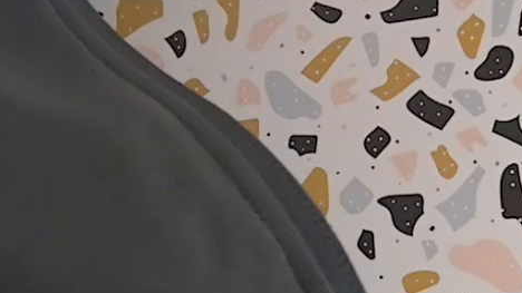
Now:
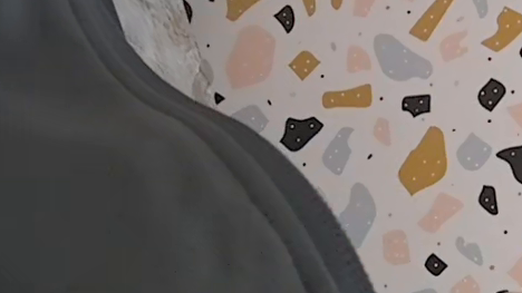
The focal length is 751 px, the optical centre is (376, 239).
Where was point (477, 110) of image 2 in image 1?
[362, 156]
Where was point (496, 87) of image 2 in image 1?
[382, 135]
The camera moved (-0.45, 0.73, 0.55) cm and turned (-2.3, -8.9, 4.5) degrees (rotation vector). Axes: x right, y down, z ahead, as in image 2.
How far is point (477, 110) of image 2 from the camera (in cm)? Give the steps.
Same point in image 1: (362, 156)
Lens distortion: small, but non-square pixels can throw off triangulation
Depth by eye ≈ 70.7 cm
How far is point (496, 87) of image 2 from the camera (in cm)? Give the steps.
Same point in image 1: (382, 135)
Lens distortion: small, but non-square pixels can throw off triangulation
Depth by eye ≈ 70.6 cm
